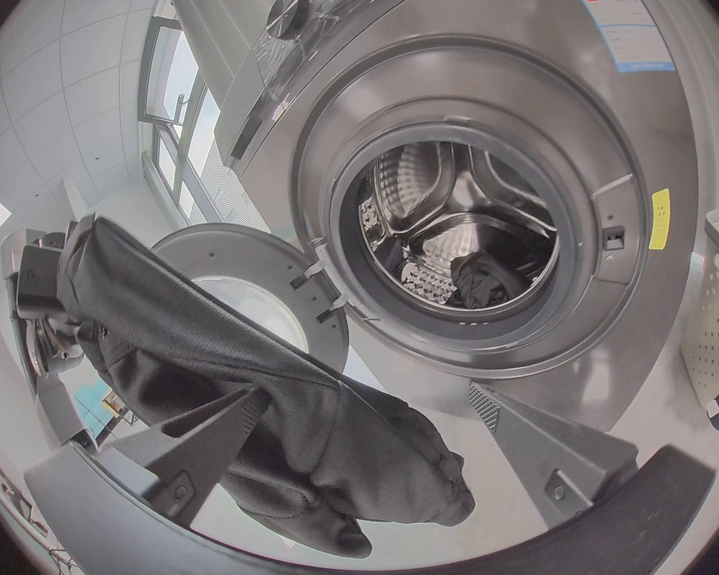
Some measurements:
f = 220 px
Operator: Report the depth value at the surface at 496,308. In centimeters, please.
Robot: around 32.2 centimetres
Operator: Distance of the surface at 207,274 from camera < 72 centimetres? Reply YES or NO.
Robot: YES
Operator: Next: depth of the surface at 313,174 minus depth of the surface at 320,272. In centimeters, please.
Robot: around -10.5 centimetres
